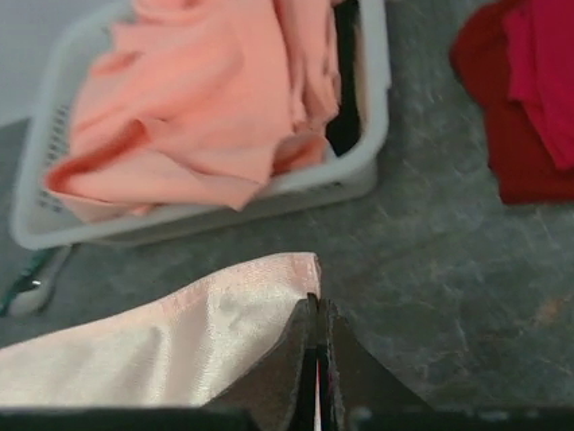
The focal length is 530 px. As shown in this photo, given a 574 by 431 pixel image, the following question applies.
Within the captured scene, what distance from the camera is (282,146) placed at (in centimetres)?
37.6

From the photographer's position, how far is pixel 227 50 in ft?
1.497

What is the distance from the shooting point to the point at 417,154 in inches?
17.72

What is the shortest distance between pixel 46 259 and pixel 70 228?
0.472ft

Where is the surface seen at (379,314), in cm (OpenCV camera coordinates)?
(7.2, 7.8, 40.5)

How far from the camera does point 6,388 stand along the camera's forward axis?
267 millimetres

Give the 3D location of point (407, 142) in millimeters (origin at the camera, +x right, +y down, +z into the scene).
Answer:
(106, -64, 460)

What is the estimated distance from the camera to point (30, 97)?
72.7 centimetres

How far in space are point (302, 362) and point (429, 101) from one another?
1.346 feet

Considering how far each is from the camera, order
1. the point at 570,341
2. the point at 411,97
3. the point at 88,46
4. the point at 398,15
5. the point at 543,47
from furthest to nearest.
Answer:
the point at 88,46
the point at 398,15
the point at 411,97
the point at 543,47
the point at 570,341

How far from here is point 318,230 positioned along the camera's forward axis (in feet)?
1.517

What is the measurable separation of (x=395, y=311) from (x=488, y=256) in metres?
0.082

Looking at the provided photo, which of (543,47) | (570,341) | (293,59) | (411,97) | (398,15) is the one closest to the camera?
(570,341)

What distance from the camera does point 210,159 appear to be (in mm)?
386

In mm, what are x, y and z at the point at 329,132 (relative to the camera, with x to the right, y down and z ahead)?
(34, -64, 413)

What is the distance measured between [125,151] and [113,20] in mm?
203

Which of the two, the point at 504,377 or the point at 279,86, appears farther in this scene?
the point at 279,86

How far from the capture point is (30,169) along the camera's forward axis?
20.00 inches

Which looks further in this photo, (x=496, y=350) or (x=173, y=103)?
(x=173, y=103)

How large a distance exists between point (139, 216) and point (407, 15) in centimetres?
32.5

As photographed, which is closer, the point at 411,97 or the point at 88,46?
the point at 411,97

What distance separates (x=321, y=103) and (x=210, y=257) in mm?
183

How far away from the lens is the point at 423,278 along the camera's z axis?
401 millimetres
